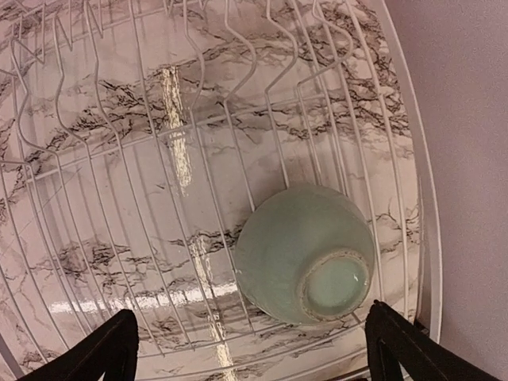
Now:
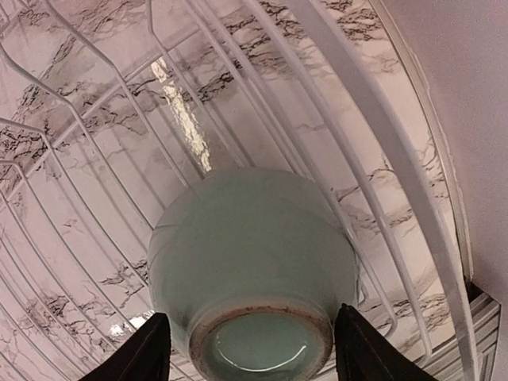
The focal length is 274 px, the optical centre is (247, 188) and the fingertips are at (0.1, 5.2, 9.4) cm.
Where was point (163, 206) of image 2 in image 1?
[252, 197]
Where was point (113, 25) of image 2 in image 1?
[256, 58]
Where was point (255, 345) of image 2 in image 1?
[331, 287]
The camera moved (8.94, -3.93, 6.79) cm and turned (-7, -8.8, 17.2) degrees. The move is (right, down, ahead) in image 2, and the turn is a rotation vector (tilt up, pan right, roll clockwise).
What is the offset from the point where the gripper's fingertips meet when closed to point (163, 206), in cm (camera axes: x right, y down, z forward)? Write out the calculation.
Same point in image 1: (252, 197)
Lens distortion: small
Corrected for the turn = (252, 197) rotated by (7, 8.8, -17.2) degrees = (292, 155)
Disparity in x = 292 - 163 = 129 px
Pixels from centre = 292 - 247 = 45 px
Depth = (focal length × move right - pixels from centre × move ahead) / disparity = (274 × 8.94 - 45 × 6.79) / 129 = (2449.56 - 305.55) / 129 = 2144.01 / 129 = 16.6 cm
Right of the camera = (x - centre x) × depth / focal length = (163 - 247) × 16.6 / 274 = -5.1 cm
Down from the camera = (y - centre y) × depth / focal length = (206 - 188) × 16.6 / 274 = 1.1 cm
From the fingertips = (right, down, depth) - fingertips = (-5.1, 1.1, 16.6) - (0.1, 5.2, 9.4) = (-5.2, -4.1, 7.2) cm
Between the fingers? no
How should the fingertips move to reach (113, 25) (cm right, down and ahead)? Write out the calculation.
Same point in image 1: (256, 58)
Lens distortion: too large to triangulate
Depth by eye ≈ 14.2 cm
Right of the camera ≈ -8.8 cm
Down from the camera ≈ -10.6 cm
From the fingertips = (right, down, depth) - fingertips = (-8.8, -10.6, 14.2) - (0.1, 5.2, 9.4) = (-8.9, -15.8, 4.8) cm
Between the fingers? no
